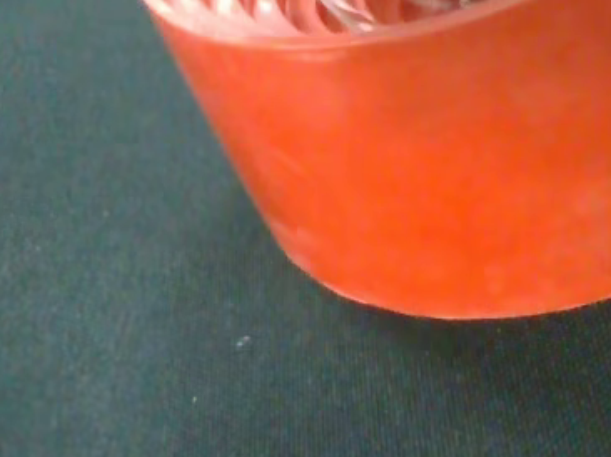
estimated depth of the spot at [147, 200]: 18.7 centimeters
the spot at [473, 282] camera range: 13.5 centimeters
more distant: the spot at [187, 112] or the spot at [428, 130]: The spot at [187, 112]
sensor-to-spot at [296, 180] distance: 13.5 centimeters
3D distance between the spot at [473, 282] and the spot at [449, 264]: 0.4 centimeters
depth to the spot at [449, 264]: 13.3 centimeters
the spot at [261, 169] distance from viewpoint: 14.1 centimeters
